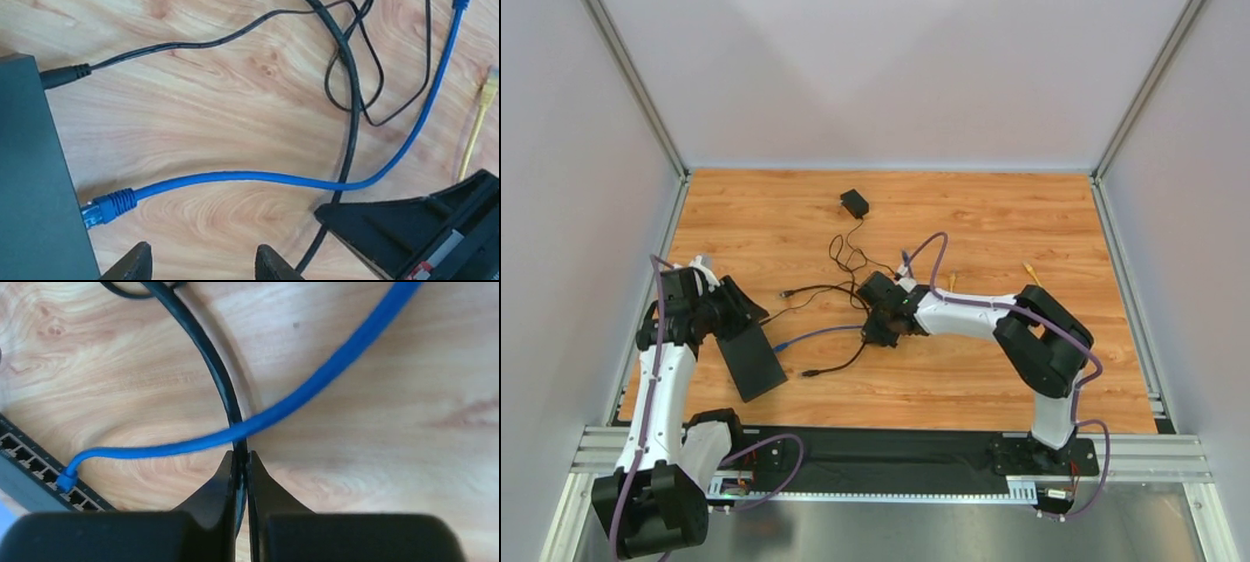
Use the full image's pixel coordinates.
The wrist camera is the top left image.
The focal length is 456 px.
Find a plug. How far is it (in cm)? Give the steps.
Pixel: (105, 208)
Edge pixels: (83, 216), (135, 199)
Size in pixels = sqrt((135 - 83)^2 + (216 - 199)^2) = 55 px
Real size ≈ 3.0 cm
Distance = focal length * real size / size in pixels = 456 * 3.0 / 55 = 24.9 cm
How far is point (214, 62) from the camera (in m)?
0.274
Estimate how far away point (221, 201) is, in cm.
30.8
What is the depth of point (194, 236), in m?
0.304
